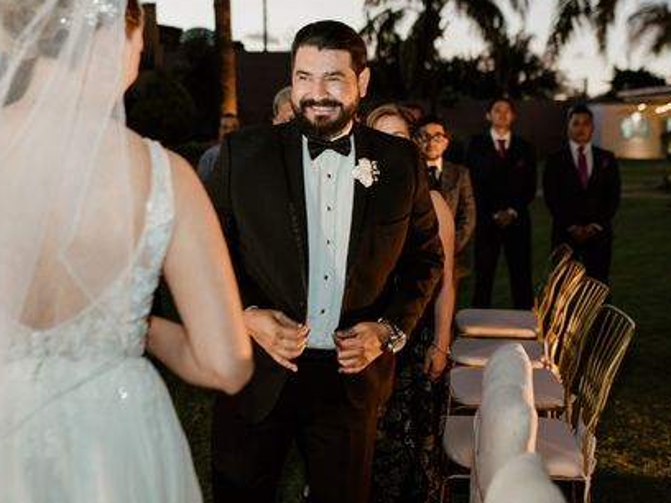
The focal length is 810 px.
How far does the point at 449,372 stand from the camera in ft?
14.7

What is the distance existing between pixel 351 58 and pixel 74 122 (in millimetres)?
1149

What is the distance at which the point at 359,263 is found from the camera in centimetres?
258

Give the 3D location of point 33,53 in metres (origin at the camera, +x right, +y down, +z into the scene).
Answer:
(-0.59, -0.39, 1.57)

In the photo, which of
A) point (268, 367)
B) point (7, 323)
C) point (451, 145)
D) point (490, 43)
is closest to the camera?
point (7, 323)

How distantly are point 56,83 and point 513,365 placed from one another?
57.7 inches

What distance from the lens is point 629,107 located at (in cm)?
4220

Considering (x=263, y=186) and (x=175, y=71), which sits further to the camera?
(x=175, y=71)

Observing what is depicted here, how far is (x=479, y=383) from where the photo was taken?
14.2ft

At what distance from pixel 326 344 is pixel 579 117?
204 inches

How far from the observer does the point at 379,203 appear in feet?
8.59

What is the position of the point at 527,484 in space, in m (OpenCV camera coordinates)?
(0.36, 0.44, 1.58)

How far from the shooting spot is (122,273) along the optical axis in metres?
1.58

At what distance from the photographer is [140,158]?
5.30ft

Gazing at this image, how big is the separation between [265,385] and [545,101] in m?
39.9

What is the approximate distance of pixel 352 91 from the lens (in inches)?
101

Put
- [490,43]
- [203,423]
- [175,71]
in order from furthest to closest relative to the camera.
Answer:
[175,71] > [490,43] > [203,423]

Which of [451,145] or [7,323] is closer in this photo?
[7,323]

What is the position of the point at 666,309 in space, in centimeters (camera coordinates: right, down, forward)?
(327, 57, 813)

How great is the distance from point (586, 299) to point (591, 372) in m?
0.55

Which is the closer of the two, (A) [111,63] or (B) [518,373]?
(A) [111,63]

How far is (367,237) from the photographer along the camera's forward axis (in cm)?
259

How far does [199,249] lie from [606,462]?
362 centimetres
